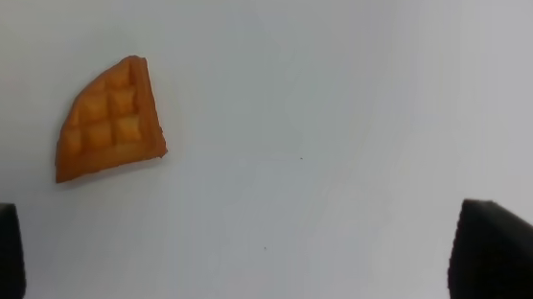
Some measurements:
Prompt: How far does the waffle sit to either side of the jaws in meters?
Response: Approximately 0.084 m to the left.

Prompt: How far is the waffle from me, looking through this camera in meters?
Response: The depth is 0.446 m.

